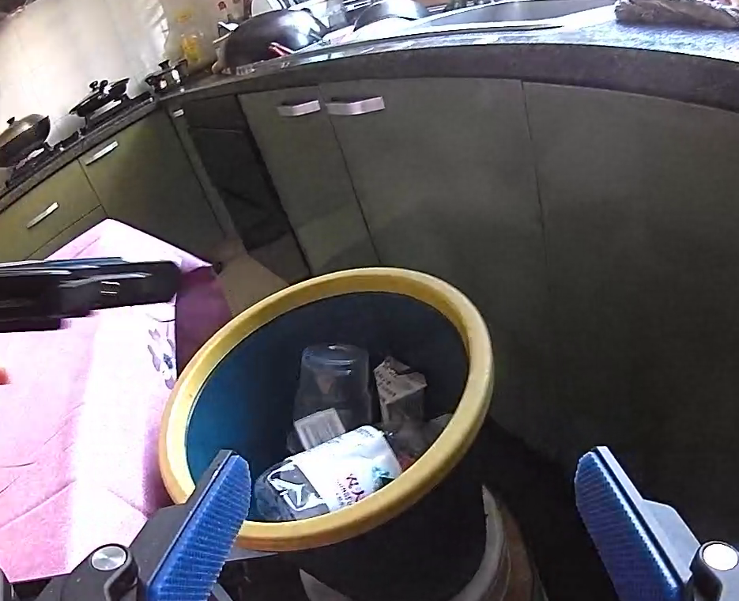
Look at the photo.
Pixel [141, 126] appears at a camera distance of 1670 mm.
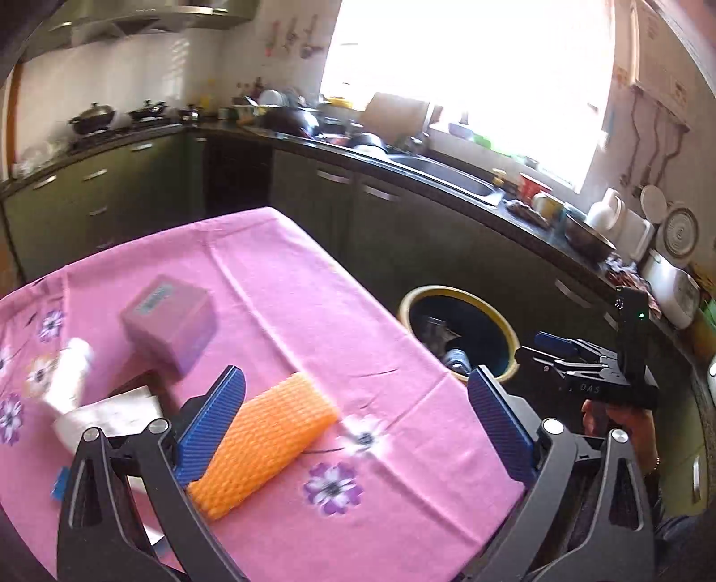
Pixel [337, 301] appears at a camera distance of 353 mm.
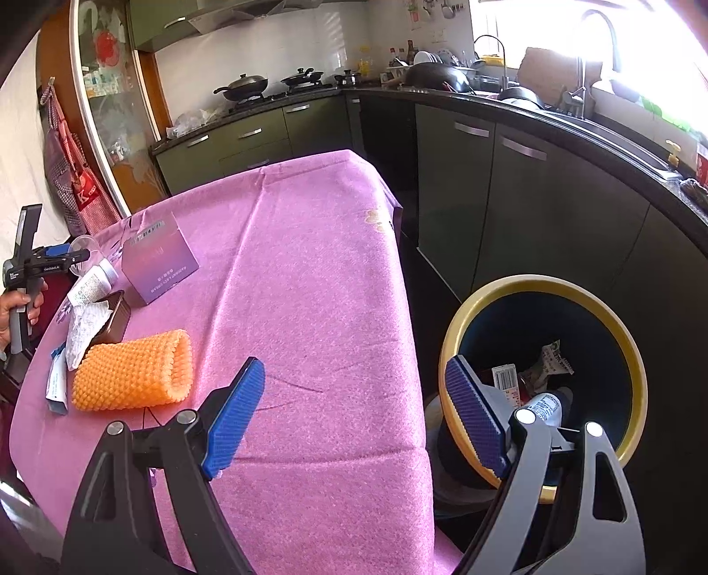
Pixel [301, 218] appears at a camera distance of 305 mm.
